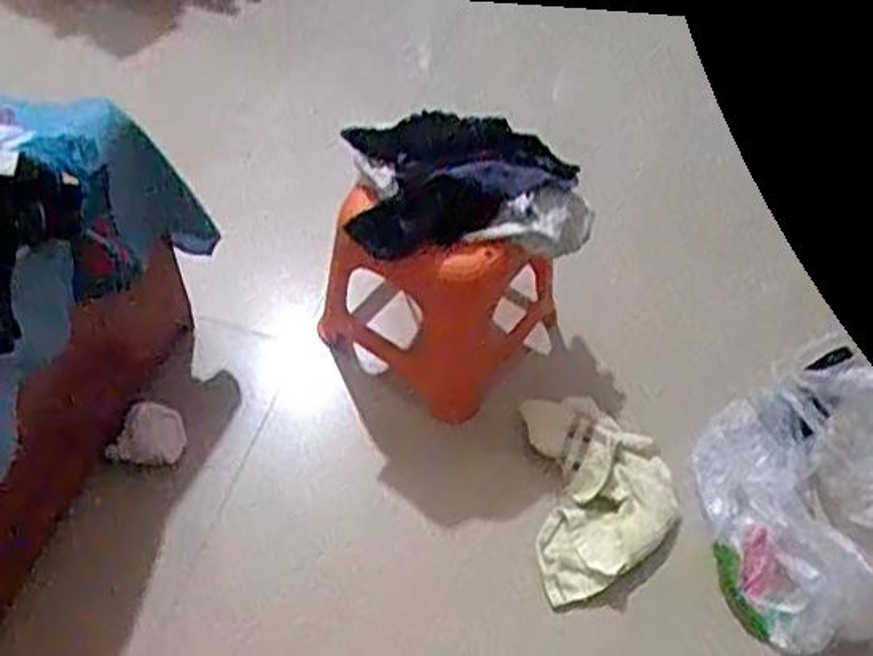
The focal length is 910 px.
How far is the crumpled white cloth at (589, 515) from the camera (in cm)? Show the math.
Endpoints: (580, 396), (580, 602)
Real size ≈ 29.7 cm
Size in the image = 602 − 396 = 206 px
Distance from the camera = focal length × real size / size in the image = 910 × 29.7 / 206 = 131.2 cm
